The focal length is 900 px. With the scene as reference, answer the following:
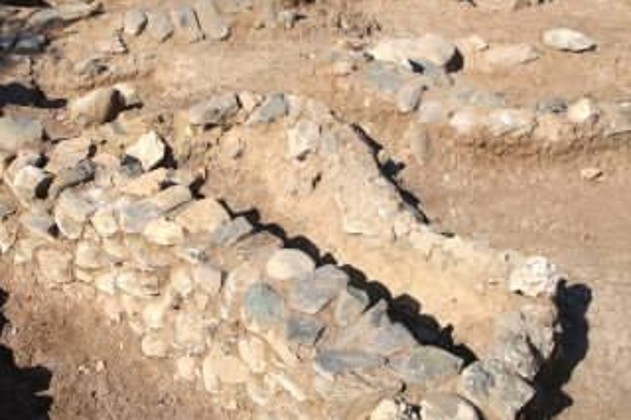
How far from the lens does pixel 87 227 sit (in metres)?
4.68

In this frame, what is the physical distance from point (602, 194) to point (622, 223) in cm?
37

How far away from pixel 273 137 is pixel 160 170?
1.01 meters

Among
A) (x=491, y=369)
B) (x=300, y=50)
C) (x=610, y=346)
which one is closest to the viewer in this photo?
(x=491, y=369)

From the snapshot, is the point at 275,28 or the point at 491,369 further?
the point at 275,28

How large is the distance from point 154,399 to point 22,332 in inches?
31.9

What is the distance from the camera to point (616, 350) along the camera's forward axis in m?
4.83

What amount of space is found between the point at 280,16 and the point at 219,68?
1042mm

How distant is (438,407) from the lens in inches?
144

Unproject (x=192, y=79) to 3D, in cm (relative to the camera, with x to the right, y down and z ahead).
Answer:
(-92, -97, 660)

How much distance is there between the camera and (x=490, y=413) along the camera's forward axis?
3771mm

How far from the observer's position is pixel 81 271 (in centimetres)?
470

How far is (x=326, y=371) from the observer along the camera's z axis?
12.4ft

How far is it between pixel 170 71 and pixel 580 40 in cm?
358

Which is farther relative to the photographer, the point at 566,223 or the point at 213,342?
the point at 566,223

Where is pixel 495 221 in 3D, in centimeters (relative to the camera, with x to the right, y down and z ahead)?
(112, 6, 592)

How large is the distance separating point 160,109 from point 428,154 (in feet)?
6.14

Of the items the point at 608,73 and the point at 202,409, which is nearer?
the point at 202,409

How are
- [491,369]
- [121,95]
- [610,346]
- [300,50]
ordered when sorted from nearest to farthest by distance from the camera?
1. [491,369]
2. [610,346]
3. [121,95]
4. [300,50]

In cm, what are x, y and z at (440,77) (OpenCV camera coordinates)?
(92, -99, 682)

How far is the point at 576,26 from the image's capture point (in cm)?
869

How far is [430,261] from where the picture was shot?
480cm

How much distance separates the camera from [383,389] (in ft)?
12.2
